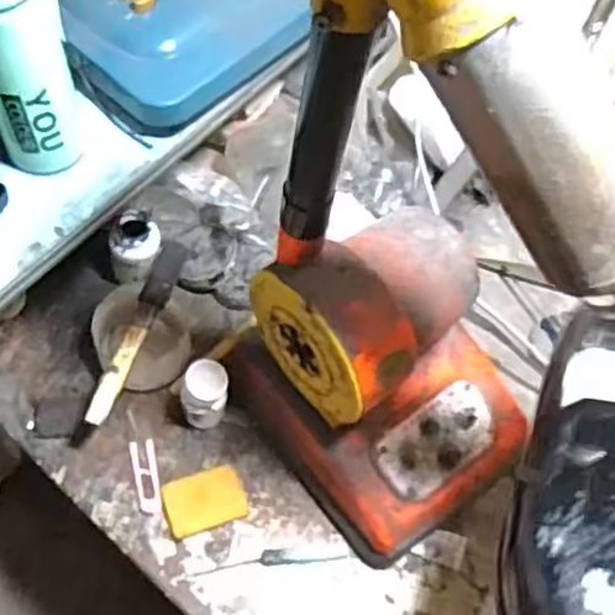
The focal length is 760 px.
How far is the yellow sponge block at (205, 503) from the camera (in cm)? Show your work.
Opposite edges: (164, 514), (243, 487)
Real span: about 7.5 cm
Span in the image = sqrt((243 - 164)^2 + (514 - 487)^2) = 83 px
Distance from the camera = focal length * real span / span in the image = 760 * 7.5 / 83 = 68.7 cm
